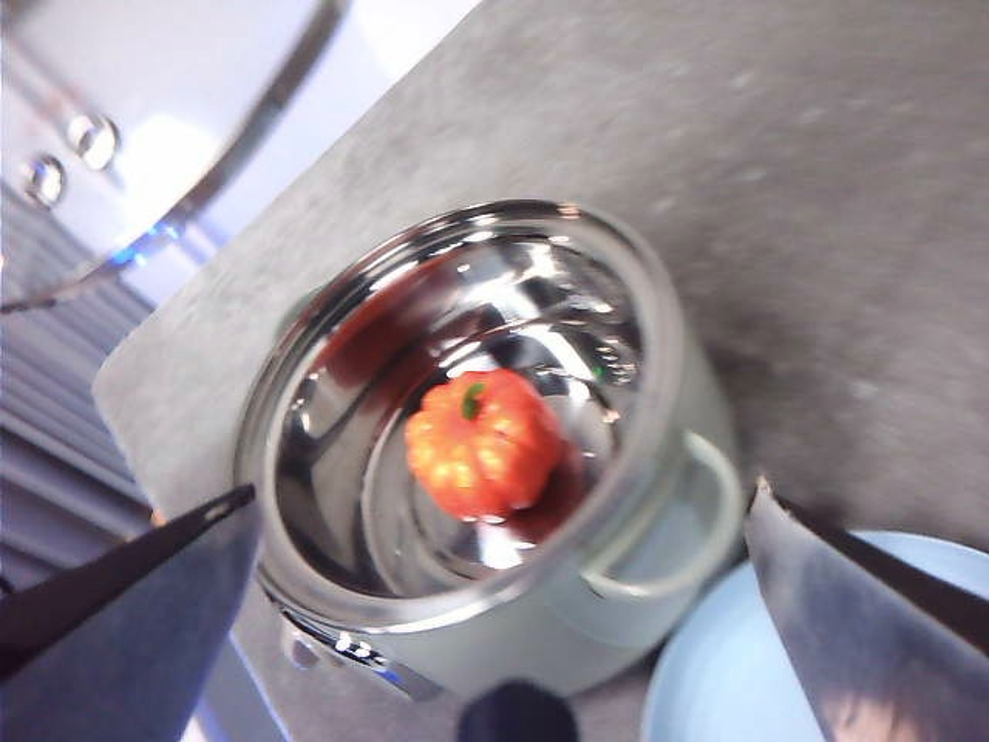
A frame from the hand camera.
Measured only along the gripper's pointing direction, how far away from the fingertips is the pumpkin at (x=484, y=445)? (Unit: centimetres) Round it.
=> 19 centimetres
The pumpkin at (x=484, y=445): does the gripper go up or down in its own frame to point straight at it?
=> Down
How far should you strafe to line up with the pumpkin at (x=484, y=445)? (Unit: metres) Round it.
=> Left 0.01 metres
